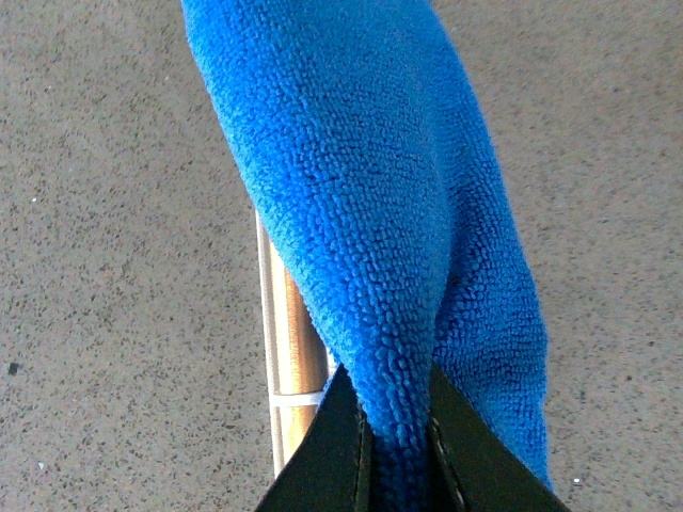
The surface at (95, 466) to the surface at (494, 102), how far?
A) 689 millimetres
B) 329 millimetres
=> B) 329 millimetres
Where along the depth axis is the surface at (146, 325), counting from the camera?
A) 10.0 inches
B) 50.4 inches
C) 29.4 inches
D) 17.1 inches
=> A) 10.0 inches
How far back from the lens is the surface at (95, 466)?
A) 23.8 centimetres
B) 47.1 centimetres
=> A) 23.8 centimetres
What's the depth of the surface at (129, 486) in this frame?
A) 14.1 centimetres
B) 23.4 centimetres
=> B) 23.4 centimetres
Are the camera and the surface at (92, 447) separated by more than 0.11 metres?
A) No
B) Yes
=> B) Yes
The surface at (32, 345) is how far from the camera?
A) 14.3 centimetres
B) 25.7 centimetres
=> B) 25.7 centimetres
